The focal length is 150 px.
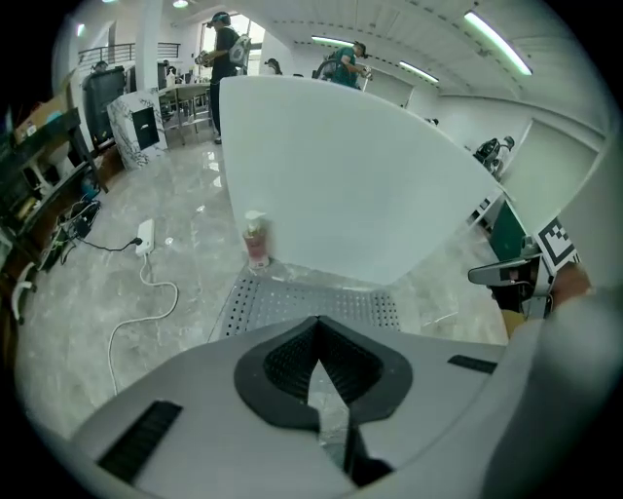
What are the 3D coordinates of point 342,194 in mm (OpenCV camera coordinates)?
(69, -126, 344)

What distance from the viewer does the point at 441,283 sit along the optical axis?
71.5 centimetres

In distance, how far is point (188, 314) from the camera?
0.390 meters

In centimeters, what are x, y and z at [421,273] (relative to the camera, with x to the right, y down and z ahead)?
(62.3, 15.8, 73.0)

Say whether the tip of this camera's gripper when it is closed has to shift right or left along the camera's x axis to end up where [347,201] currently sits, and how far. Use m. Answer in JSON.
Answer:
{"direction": "right", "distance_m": 0.076}

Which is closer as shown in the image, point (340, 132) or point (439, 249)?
point (340, 132)

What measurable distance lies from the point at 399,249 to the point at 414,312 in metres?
0.358

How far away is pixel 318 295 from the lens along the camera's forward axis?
541 mm

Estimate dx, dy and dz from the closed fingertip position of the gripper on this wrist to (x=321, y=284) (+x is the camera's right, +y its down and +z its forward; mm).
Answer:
(24, 99, 466)

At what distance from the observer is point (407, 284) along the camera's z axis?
2.170 ft

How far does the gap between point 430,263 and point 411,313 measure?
436 millimetres

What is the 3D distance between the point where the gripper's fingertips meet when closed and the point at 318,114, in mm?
319

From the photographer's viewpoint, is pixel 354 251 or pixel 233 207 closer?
pixel 233 207

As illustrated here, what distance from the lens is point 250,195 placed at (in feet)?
1.240

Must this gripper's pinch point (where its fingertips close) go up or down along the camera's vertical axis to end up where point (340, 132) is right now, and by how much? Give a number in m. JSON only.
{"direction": "up", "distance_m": 0.274}

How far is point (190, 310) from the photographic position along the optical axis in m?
0.400

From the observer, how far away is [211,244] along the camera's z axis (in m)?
0.580

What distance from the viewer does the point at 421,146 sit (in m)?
0.225

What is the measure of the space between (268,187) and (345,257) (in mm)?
345

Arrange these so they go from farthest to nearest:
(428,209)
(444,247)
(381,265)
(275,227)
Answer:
(444,247) > (381,265) > (275,227) > (428,209)

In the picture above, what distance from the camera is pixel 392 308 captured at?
0.561m

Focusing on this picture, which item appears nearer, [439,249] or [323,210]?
[323,210]

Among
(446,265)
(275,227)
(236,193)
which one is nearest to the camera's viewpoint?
(236,193)

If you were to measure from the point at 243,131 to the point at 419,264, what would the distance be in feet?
3.281

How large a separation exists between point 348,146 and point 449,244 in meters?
1.372

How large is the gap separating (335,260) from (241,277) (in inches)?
14.22

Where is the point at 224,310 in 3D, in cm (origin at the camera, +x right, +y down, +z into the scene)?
(-30.5, 22.1, 43.5)
